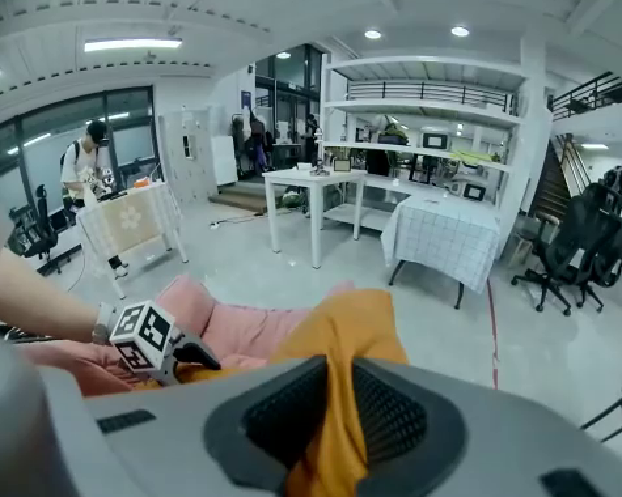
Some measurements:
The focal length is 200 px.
* **point x=428, y=348 camera range (m):** 0.92
* **depth at the checked cloth @ x=439, y=238 (m):** 1.04
* **farther one between point x=375, y=137 and point x=426, y=268:** point x=375, y=137
* **extra camera distance point x=341, y=102 compared to point x=415, y=228 (m):** 0.60
* **Distance (the checked cloth @ x=439, y=238, point x=428, y=348) (m):** 0.67
* **depth of point x=160, y=264 (m):** 1.81
* **3D dist point x=375, y=137 to point x=426, y=268 (m):** 1.57
